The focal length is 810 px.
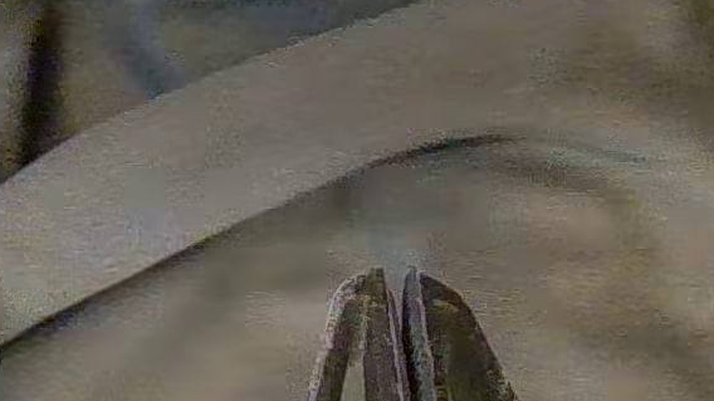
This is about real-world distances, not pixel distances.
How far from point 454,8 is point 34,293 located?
88mm

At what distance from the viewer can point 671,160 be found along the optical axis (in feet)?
0.454

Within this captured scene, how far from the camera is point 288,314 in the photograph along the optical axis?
0.147 metres

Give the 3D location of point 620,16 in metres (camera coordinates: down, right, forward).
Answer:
(-0.029, 0.042, 0.135)

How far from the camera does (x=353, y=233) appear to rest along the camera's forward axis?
5.66 inches

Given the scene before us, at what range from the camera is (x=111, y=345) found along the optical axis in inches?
5.93

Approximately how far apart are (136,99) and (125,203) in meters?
0.019

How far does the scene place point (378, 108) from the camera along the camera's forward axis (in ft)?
0.449

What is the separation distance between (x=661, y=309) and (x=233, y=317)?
3.04 inches

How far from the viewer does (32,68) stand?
146 mm

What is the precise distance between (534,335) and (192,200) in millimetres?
64

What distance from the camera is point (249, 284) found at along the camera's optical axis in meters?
0.147

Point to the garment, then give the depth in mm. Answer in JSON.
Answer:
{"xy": [148, 161], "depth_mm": 138}

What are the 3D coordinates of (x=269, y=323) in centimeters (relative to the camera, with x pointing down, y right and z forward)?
(2.3, -1.6, 14.8)

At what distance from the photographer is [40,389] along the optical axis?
15.2cm
